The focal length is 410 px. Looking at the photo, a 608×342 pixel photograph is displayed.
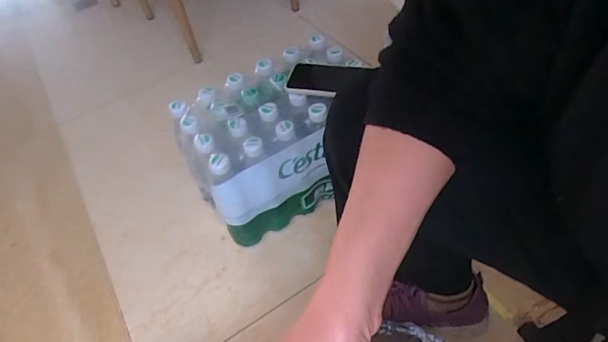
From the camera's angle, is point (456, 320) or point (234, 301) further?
point (234, 301)

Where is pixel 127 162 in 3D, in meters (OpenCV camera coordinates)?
(-0.444, -0.022, 1.040)

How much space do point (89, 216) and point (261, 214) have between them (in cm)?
42.0

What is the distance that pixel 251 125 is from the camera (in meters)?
0.727

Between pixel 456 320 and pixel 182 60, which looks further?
pixel 182 60

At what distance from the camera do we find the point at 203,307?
741 mm

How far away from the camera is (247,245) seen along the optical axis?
2.659ft

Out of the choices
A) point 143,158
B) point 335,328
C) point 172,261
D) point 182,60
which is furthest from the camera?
point 182,60

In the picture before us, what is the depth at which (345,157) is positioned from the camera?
1.506 ft

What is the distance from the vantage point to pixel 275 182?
73.3 centimetres

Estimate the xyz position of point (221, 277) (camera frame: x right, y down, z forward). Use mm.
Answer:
(-155, 200, 780)

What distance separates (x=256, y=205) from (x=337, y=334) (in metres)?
0.472

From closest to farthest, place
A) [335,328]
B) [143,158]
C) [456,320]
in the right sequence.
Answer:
[335,328]
[456,320]
[143,158]

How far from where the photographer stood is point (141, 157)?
3.455ft

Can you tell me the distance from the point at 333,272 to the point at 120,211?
0.743 metres

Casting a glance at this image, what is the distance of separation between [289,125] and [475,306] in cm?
40.6

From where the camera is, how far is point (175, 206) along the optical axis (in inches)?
35.34

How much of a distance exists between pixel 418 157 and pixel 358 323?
125mm

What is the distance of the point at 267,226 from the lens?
80.6 centimetres

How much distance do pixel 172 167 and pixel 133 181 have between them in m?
0.093

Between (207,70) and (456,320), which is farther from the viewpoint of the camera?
(207,70)

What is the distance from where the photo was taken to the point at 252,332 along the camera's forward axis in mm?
694

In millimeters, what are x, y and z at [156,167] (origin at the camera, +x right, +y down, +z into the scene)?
(-362, -8, 1012)
